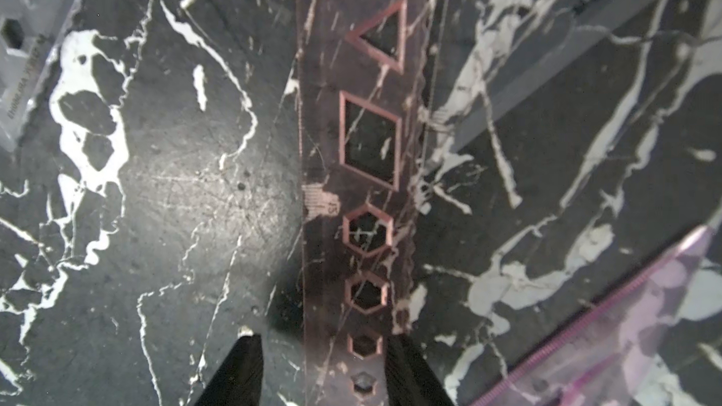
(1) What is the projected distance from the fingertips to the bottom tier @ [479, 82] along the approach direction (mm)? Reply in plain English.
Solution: I can't spot any bottom tier.
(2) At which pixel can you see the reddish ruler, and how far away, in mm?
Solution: [357, 102], 90mm
